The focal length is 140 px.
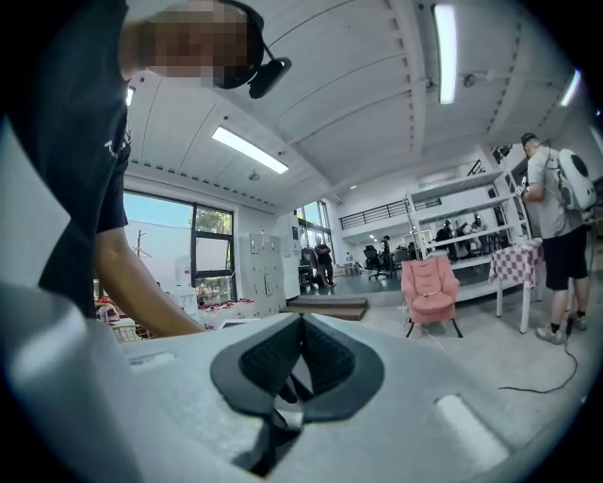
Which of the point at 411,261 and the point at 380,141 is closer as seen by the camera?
the point at 411,261

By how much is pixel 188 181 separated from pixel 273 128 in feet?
6.499

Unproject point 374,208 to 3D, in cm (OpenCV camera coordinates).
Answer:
(312.4, -138.7, 573.8)

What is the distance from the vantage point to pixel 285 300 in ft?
11.219

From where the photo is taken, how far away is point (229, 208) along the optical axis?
323.6cm

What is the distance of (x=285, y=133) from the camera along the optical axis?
1829 mm

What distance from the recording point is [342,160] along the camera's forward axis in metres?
2.589

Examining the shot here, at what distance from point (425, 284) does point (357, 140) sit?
244.1 cm

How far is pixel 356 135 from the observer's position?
6.427ft

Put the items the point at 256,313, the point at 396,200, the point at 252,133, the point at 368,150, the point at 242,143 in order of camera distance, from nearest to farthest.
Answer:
the point at 242,143, the point at 252,133, the point at 368,150, the point at 256,313, the point at 396,200

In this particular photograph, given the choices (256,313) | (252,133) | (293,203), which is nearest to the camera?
(252,133)

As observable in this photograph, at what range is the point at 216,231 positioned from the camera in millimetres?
3013

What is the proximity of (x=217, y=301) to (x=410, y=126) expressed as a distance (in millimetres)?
5056

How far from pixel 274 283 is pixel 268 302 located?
1.506 ft

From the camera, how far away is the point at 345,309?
95.43 inches

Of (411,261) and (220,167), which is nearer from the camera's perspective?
(411,261)

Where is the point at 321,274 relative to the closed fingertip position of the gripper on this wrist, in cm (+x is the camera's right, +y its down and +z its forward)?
(64.5, 105.3, 454.7)

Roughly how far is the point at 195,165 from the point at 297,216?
366.5 centimetres

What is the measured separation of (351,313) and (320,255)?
8.531ft

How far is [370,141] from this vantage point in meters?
2.072

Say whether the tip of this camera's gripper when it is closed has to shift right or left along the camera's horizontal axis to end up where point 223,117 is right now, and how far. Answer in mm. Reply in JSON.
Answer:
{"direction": "left", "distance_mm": 1010}

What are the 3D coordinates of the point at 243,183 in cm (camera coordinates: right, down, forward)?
(-129.6, -126.0, 287.7)

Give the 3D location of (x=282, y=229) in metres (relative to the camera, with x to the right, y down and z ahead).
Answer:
(-0.643, -0.351, 4.444)

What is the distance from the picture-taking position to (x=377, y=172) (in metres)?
2.566

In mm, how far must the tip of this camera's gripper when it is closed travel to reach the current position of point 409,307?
1824

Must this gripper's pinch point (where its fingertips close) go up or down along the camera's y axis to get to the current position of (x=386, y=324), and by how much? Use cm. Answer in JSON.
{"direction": "down", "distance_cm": 115.4}

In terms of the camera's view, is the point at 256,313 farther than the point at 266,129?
Yes
